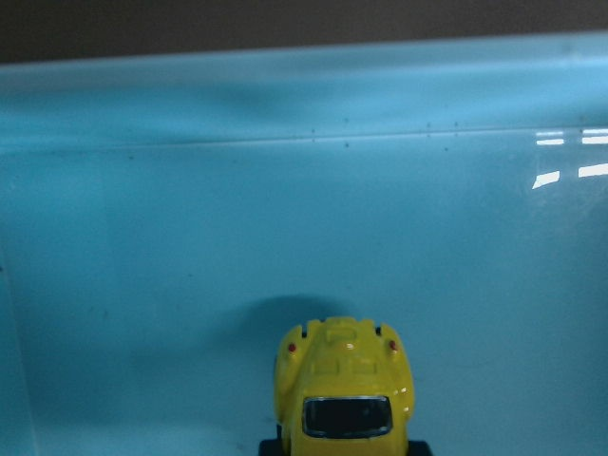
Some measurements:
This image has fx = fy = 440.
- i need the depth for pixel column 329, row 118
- 6 inches
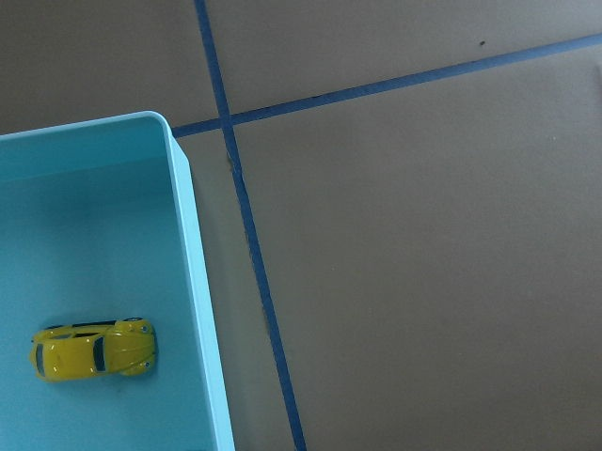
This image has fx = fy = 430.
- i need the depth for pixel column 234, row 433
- 16 inches
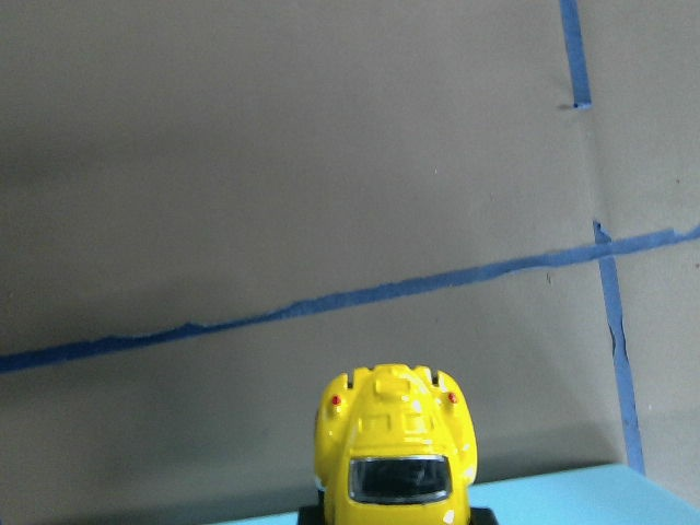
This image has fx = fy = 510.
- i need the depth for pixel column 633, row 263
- 12 inches
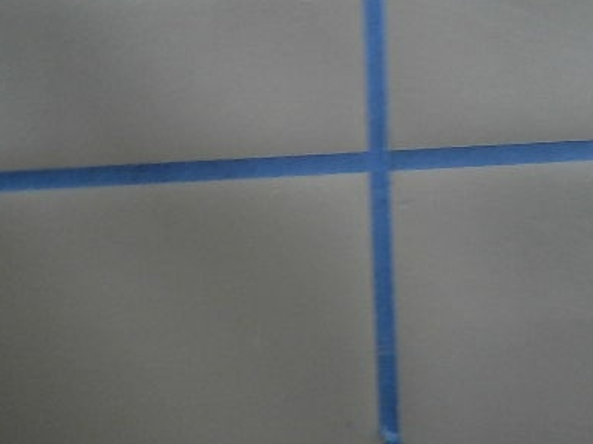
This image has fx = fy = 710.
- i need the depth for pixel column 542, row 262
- 13 inches
